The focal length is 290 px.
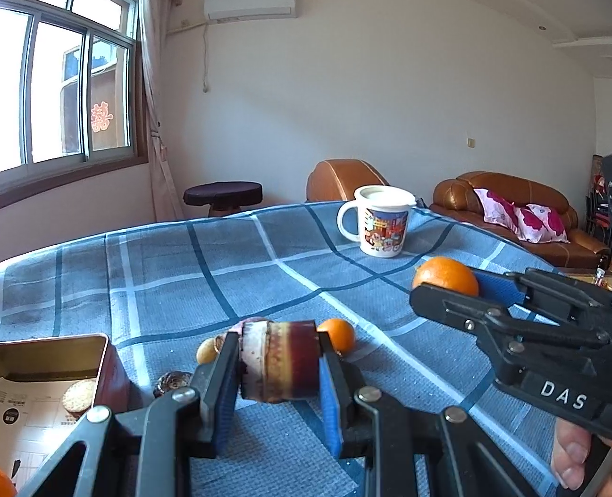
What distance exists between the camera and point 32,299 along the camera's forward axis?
240 mm

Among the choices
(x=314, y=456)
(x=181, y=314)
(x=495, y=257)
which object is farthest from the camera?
(x=495, y=257)

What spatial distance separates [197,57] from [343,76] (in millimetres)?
1292

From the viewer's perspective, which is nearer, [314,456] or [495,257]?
[314,456]

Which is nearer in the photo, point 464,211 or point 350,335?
point 350,335

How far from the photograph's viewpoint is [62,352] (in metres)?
0.161

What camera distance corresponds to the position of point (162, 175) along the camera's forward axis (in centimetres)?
210.4

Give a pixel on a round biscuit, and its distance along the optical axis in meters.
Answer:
(80, 394), 0.129 meters

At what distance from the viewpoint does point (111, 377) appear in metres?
0.149

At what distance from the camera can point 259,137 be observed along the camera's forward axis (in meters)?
2.346

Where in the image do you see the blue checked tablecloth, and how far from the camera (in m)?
[172, 274], 0.341 m

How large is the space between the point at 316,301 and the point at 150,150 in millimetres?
2289

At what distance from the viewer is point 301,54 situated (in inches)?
82.56

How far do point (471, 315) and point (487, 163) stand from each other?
10.401ft

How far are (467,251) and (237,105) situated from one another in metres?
2.353

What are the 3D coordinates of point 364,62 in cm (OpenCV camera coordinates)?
(55.2, -165.4, 214.0)

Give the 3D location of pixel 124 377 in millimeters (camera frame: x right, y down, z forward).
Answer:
(-138, 99, 173)

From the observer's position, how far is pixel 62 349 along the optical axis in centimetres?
16.1

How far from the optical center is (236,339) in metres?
0.102

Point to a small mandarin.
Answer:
(338, 334)
